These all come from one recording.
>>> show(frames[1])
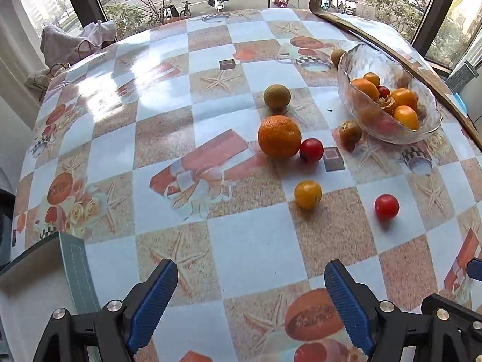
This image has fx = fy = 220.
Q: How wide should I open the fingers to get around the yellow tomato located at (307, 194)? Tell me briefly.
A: I'd say 21mm.
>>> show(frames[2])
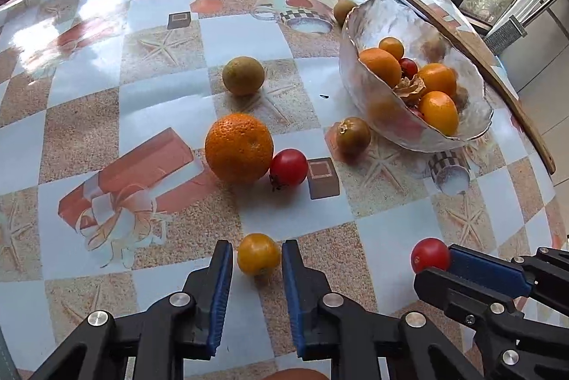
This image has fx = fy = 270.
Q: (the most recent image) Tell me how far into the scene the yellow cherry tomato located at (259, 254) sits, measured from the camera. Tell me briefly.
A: It's 126mm away.
